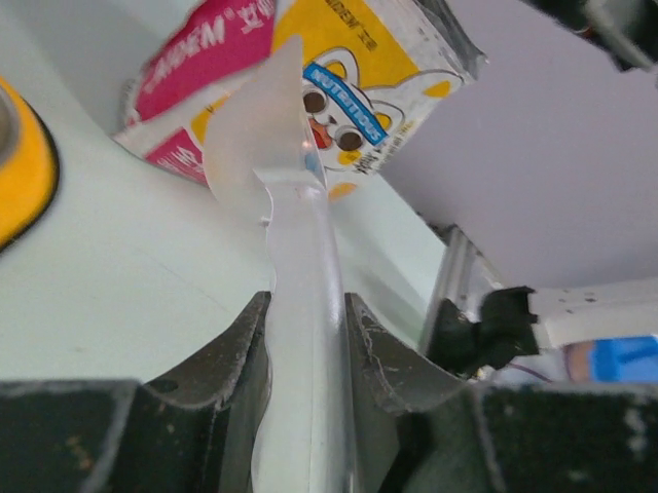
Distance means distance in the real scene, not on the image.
Question: I want to know how far point (143, 99) is from point (455, 217).
Answer: About 0.631 meters

Question: I want to know how far point (505, 307) is from point (632, 60).
Answer: About 0.362 meters

Question: I want to know how far point (81, 280) is from point (241, 119).
Answer: About 0.286 meters

Question: Give me the depth of point (81, 280).
Answer: About 0.372 meters

Question: In this picture, how far from the camera is point (455, 217)?
Answer: About 0.879 meters

Question: Which is nearer in depth, point (143, 99) or point (241, 119)?
Answer: Point (241, 119)

Question: Looking at this photo, what's the depth of point (632, 60)?
Answer: About 0.263 meters

